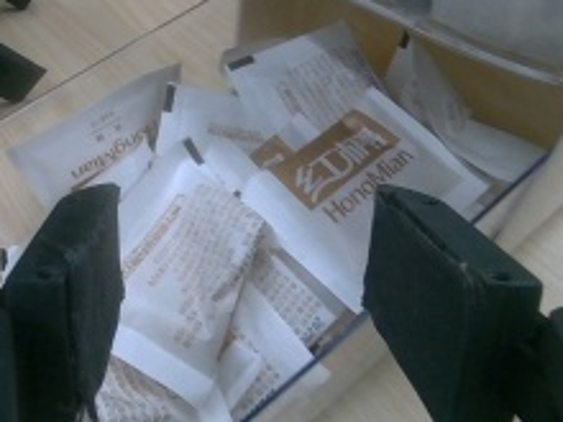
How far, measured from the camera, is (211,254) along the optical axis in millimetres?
153

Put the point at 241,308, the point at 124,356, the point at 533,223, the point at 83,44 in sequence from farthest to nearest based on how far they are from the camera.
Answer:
the point at 83,44
the point at 533,223
the point at 241,308
the point at 124,356

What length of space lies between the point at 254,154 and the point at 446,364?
0.113 meters

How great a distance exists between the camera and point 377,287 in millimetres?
101

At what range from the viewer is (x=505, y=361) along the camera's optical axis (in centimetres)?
7.8

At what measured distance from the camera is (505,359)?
0.078 m

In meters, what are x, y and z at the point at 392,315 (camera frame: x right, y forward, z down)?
(0.018, 0.096, 0.017)

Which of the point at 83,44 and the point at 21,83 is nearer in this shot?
the point at 21,83

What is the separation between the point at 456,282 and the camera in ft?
0.258

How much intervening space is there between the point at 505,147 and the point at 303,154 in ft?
0.204

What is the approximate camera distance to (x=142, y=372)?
13.6cm

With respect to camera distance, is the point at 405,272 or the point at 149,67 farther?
the point at 149,67

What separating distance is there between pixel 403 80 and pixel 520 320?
0.460 ft

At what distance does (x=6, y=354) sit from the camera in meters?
0.058

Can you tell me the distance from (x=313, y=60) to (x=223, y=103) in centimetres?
3.7

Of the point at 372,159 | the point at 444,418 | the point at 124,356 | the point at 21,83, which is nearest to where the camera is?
the point at 444,418

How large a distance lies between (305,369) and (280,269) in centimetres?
4.3

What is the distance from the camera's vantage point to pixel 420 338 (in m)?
0.087

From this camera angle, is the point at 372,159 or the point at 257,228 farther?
the point at 372,159

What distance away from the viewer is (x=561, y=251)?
24.8cm

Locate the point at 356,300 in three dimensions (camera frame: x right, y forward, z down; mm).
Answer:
(20, 157, 24)

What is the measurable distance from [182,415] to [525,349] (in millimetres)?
89

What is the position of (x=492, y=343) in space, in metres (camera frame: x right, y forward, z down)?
(0.027, 0.077, 0.017)
